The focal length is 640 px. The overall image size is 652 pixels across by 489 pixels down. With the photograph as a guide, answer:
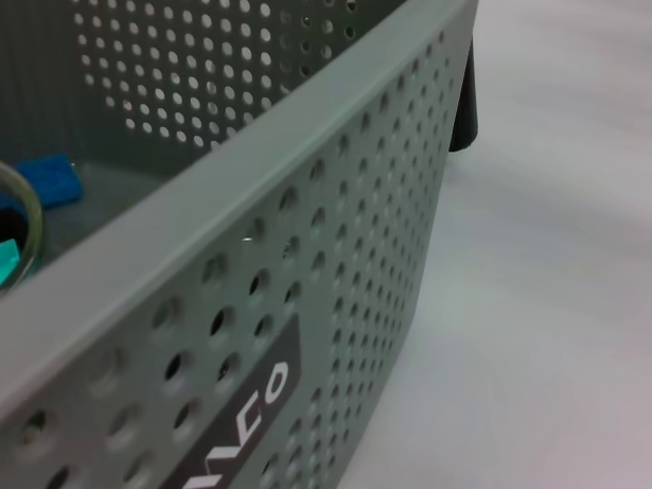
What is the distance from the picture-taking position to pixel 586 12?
1.973 feet

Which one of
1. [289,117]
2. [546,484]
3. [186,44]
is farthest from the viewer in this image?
[186,44]

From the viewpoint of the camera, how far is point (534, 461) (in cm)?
22.9

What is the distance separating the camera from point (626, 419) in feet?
0.801

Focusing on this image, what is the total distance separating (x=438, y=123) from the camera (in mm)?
190

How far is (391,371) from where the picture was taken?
25.8cm

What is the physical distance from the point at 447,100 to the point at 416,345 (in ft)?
0.376

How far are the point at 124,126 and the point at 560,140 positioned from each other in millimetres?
262

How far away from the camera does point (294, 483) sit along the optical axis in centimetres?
15.4

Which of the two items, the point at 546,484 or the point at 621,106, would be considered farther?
the point at 621,106

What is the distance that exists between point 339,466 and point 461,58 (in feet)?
0.418

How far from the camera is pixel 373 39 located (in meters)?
0.117

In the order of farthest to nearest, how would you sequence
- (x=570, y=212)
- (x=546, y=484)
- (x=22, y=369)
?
1. (x=570, y=212)
2. (x=546, y=484)
3. (x=22, y=369)

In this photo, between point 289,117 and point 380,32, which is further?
point 380,32

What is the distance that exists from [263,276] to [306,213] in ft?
0.050

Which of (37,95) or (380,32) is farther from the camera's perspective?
(37,95)

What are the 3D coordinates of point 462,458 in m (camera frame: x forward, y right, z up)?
(0.229, 0.048, -0.076)

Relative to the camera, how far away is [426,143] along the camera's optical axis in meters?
0.183

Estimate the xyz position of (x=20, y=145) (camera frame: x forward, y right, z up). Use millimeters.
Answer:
(342, -160, 52)

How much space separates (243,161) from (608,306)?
254 millimetres

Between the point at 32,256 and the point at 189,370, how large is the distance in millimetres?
100

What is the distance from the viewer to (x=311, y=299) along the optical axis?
0.128 metres

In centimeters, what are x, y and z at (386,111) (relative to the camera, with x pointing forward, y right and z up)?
(13.8, 1.3, 2.8)
